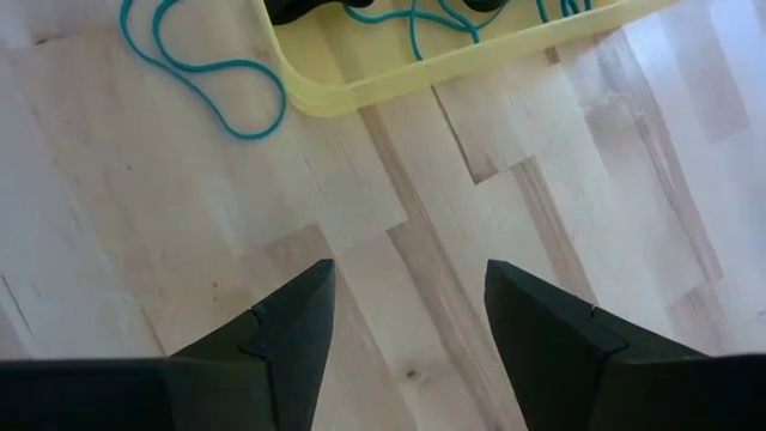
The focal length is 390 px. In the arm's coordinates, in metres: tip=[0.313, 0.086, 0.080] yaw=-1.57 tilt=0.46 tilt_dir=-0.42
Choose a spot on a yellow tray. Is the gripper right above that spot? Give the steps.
Yellow tray: pixel (350, 67)
Spot straight below the gripper: (365, 261)
Error right in the image ≈ -0.009 m
Error up in the image ≈ 0.100 m
Image right, in the arm's axes = (cos(yaw), sin(yaw)) = (cos(-1.57), sin(-1.57)) = (0.001, -1.000)
Image up, in the arm's axes = (-sin(yaw), cos(yaw)) = (1.000, 0.001)
Move = error right * image right + error up * image up = -0.009 * (0.001, -1.000) + 0.100 * (1.000, 0.001) = (0.100, 0.009) m
Target = tip + move = (0.313, 0.086) + (0.100, 0.009) = (0.413, 0.095) m
Distance to move = sqrt(0.100^2 + 0.009^2) = 0.100 m
Lined up (within 0.02 m)? 0.100 >= 0.02, so no
